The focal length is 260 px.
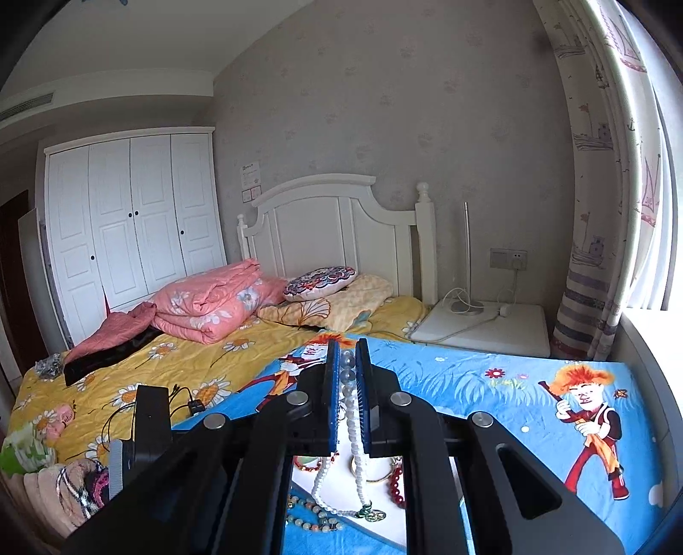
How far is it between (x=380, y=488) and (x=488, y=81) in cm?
141.5

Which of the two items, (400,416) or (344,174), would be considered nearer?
(400,416)

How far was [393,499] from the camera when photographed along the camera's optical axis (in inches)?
9.35

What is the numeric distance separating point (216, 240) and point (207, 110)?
4.729 ft

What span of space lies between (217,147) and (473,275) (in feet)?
7.907

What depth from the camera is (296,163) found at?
1.577 m

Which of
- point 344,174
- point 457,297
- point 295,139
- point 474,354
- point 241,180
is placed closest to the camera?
point 474,354

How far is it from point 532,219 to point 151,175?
264.8cm

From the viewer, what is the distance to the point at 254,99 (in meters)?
1.642

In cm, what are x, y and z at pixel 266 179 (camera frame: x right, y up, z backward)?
(-56.7, 75.3, -177.9)

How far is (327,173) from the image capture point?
4.781ft

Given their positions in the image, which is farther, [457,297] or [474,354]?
[457,297]

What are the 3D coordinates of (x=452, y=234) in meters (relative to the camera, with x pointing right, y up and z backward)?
(0.502, 0.221, -1.131)

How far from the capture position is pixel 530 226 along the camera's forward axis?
90.4 cm

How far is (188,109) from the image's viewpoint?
2008 millimetres

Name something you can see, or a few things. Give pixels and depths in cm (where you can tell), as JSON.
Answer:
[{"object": "pearl necklace", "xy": [352, 423]}, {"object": "white nightstand", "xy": [482, 324], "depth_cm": 90.8}]

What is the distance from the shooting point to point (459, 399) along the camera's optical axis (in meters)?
0.397

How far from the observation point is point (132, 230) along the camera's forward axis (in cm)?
162.2
